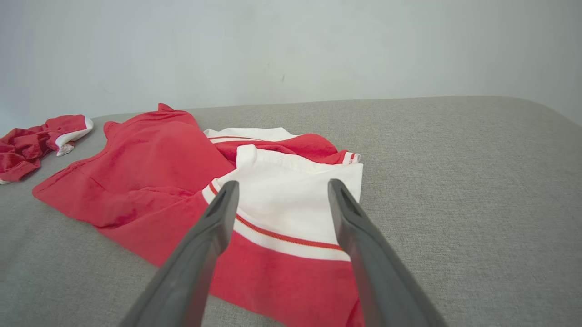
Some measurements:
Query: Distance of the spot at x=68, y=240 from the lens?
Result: The camera is 228 mm from the spot at x=68, y=240.
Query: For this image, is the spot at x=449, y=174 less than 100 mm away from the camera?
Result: no
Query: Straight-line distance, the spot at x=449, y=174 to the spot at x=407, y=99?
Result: It's about 218 mm.
